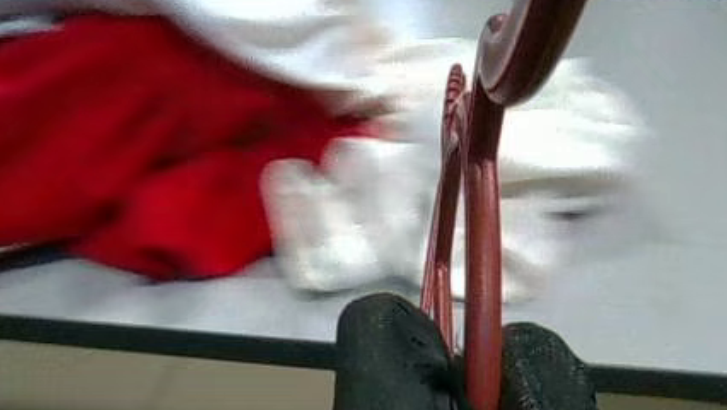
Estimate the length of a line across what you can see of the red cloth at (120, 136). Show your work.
Real span: about 11.9 cm
Endpoints: (100, 260), (140, 17)
Span in pixels = sqrt((140 - 100)^2 + (260 - 17)^2) = 246 px
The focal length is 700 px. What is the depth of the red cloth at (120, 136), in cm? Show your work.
Distance = focal length * real span / span in pixels = 700 * 11.9 / 246 = 33.9 cm
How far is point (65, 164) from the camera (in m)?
0.316
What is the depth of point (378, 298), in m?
0.084
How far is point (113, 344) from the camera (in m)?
0.306
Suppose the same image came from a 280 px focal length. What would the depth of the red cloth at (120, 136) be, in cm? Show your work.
Distance = focal length * real span / span in pixels = 280 * 11.9 / 246 = 13.5 cm
